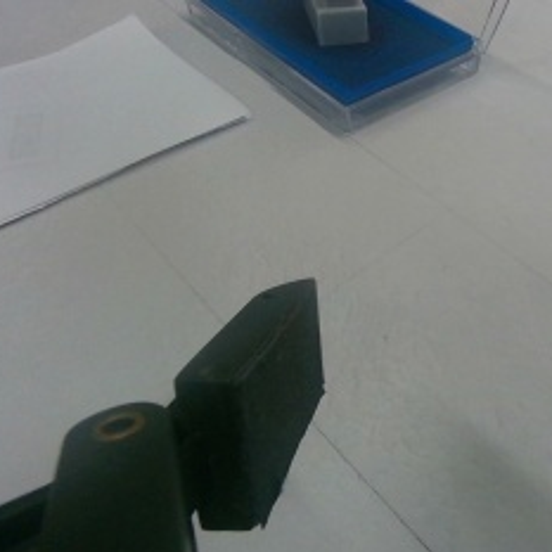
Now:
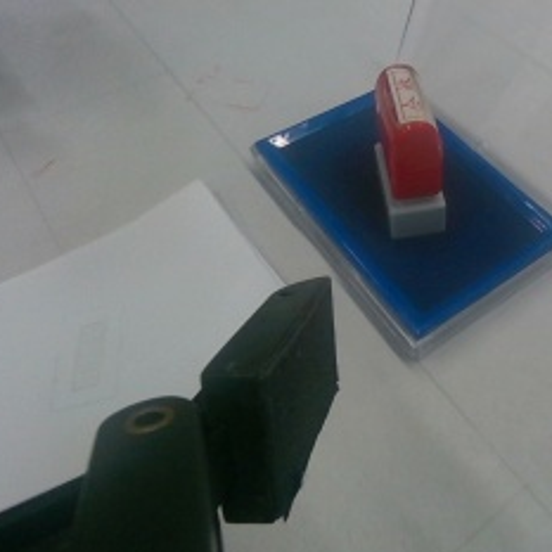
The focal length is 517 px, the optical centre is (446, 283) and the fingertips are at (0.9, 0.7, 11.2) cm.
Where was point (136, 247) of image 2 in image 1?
[72, 65]
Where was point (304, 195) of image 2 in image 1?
[238, 20]
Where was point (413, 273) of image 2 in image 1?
[343, 66]
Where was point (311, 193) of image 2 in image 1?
[244, 18]
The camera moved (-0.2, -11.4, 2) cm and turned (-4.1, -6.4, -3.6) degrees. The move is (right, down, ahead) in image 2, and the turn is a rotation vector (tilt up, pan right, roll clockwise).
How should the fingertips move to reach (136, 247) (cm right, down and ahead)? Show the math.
Same point in image 1: (72, 65)
Lens distortion: small
With the camera's turn undone = (72, 65) rotated by (4.1, 6.4, 3.6) degrees = (158, 16)
Parallax in y = 16 - 247 = -231 px
Pixels from centre = 16 - 283 = -267 px
Depth = (focal length × move down - pixels from centre × move ahead) / parallax = (517 × (-11.4) - (-267) × 2) / (-231) = (-5893.8 - (-534)) / (-231) = -5359.8 / (-231) = 23.2 cm
Right of the camera ≈ -14.1 cm
Down from the camera ≈ -1.6 cm
Offset = (right, down, depth) - fingertips = (-14.1, -1.6, 23.2) - (0.9, 0.7, 11.2) = (-15.0, -2.3, 12.0) cm
Is that point where the fingertips would close? no
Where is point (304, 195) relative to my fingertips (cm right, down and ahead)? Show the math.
Same point in image 1: (238, 20)
Lens distortion: small
With the camera's turn undone = (238, 20) rotated by (4.1, 6.4, 3.6) degrees = (313, -29)
Parallax in y = -29 - 195 = -224 px
Pixels from centre = -29 - 283 = -312 px
Depth = (focal length × move down - pixels from centre × move ahead) / parallax = (517 × (-11.4) - (-312) × 2) / (-224) = (-5893.8 - (-624)) / (-224) = -5269.8 / (-224) = 23.5 cm
Right of the camera = (x - centre x) × depth / focal length = (304 - 446) × 23.5 / 517 = -6.5 cm
Down from the camera = (y - centre y) × depth / focal length = (195 - 283) × 23.5 / 517 = -4.0 cm
Offset = (right, down, depth) - fingertips = (-6.5, -4.0, 23.5) - (0.9, 0.7, 11.2) = (-7.4, -4.7, 12.3) cm
Is that point where the fingertips would close? no
